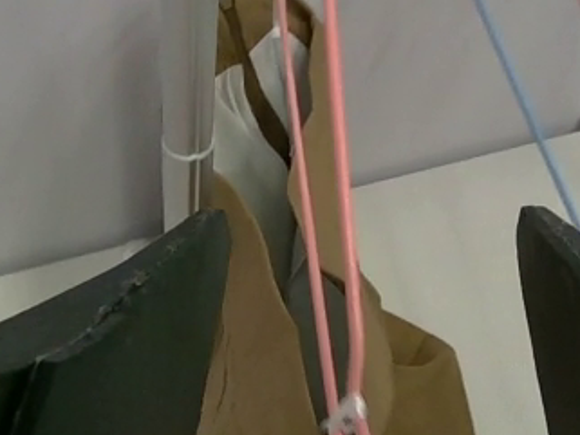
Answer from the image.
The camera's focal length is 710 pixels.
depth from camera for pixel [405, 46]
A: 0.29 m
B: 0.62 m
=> B
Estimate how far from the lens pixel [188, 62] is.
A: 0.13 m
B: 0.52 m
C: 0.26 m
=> C
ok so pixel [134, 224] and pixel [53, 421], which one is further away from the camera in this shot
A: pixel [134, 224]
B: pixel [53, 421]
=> A
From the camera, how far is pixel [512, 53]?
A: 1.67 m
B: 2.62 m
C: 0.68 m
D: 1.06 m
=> C
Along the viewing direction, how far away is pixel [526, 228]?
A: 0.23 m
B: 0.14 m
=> B
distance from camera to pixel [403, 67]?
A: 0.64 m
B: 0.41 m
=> A
